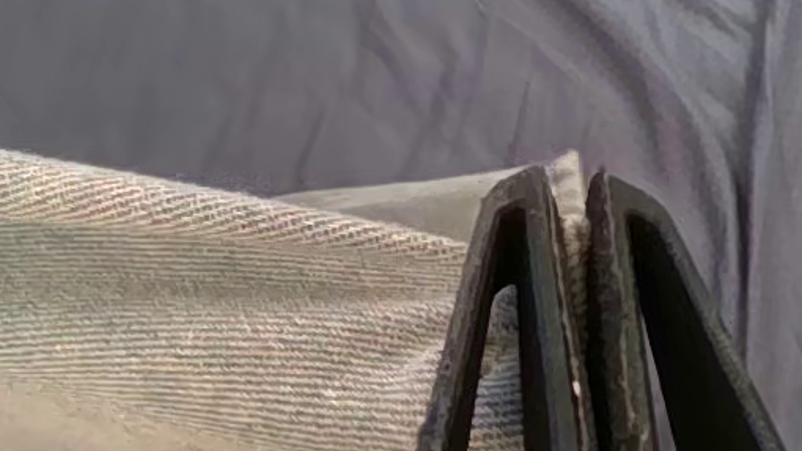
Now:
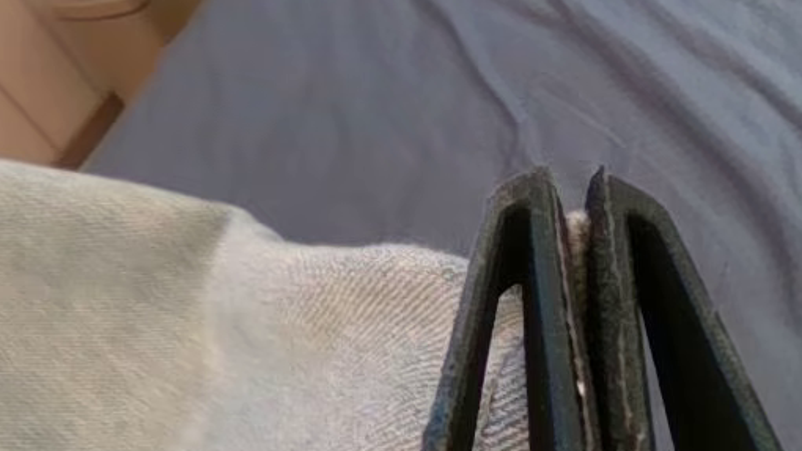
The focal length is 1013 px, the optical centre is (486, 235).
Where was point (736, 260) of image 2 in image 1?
[600, 114]
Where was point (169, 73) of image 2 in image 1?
out of view
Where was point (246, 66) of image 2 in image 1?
out of view
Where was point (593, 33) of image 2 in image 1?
out of view
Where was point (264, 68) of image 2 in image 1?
out of view
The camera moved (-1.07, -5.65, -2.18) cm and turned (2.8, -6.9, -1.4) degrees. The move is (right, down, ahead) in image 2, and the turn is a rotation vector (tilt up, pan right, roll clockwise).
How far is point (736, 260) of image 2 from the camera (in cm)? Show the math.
Match in image 1: (600, 114)
Lens distortion: small
Without the rotation = (600, 114) rotated by (-2.8, 6.9, 1.4) degrees = (727, 166)
Disparity in y = 166 − 260 = -94 px
Pixels from centre = 166 − 235 = -69 px
Depth = (focal length × move down − pixels from centre × move ahead) / disparity = (1013 × (-5.65) − (-69) × (-2.18)) / (-94) = (-5723.45 − 150.42) / (-94) = -5873.87 / (-94) = 62.5 cm
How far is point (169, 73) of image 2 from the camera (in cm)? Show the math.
Match in image 1: out of view, so can't triangulate
Estimated depth ≈ 85.6 cm
